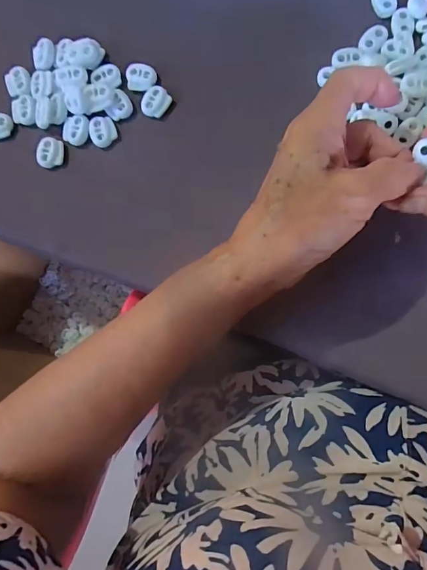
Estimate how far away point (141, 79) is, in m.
0.287
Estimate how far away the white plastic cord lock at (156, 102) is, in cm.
28.7
